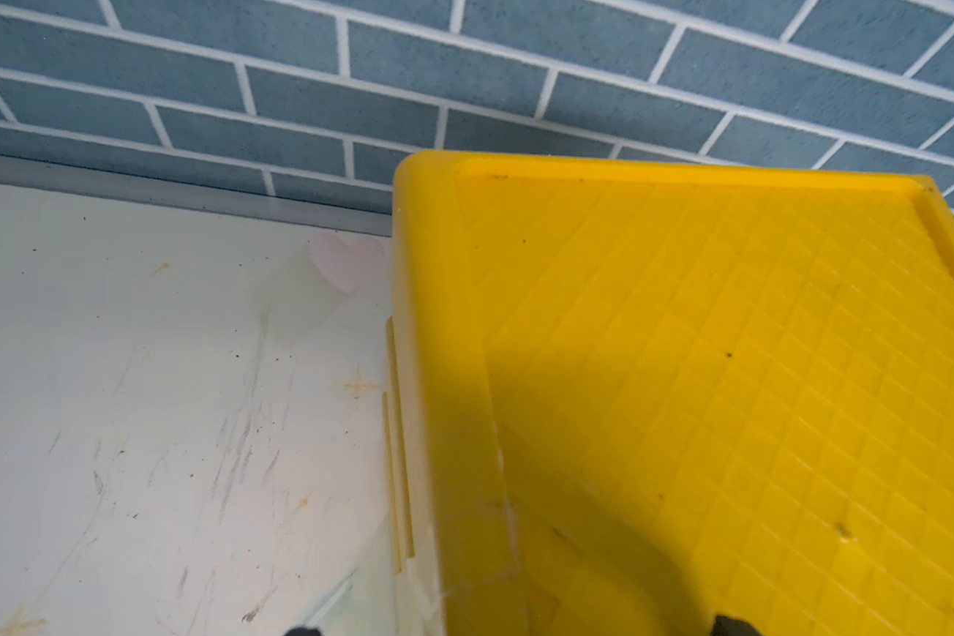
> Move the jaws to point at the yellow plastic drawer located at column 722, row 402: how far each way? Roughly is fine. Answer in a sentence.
Shift 50mm to the right and 24mm up.
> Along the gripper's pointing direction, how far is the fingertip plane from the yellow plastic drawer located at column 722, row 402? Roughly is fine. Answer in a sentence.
I'd say 39mm.
